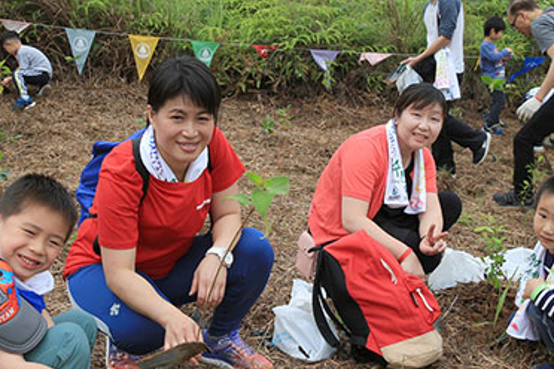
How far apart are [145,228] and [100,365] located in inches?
27.7

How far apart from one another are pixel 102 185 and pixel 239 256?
0.61m

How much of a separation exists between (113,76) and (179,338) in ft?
17.9

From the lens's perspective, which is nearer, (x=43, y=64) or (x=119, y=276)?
(x=119, y=276)

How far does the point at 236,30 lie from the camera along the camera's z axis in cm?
726

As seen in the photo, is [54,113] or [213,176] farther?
[54,113]

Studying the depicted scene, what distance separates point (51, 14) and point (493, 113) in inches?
201

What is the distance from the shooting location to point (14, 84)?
6343 millimetres

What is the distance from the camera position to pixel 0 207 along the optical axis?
182 centimetres

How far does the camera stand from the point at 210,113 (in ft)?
7.01

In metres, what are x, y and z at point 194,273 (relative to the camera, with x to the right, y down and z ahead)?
(-0.34, 0.36, 2.45)

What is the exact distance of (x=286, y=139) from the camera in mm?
5926

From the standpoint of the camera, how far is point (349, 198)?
9.21 ft

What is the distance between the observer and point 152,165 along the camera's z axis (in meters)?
2.14

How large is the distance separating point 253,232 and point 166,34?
16.7 ft

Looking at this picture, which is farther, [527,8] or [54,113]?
[54,113]

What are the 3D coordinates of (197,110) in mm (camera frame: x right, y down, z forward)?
(-275, -253, 2092)

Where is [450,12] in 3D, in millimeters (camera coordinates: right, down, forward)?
(1402, -1391, 5010)

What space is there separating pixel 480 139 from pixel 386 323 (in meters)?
2.93

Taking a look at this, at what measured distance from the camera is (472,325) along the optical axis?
290 centimetres

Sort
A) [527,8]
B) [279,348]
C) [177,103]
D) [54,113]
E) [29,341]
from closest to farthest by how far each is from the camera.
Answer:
[29,341] → [177,103] → [279,348] → [527,8] → [54,113]

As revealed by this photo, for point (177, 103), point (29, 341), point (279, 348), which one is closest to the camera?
point (29, 341)

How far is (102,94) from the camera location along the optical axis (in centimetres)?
665
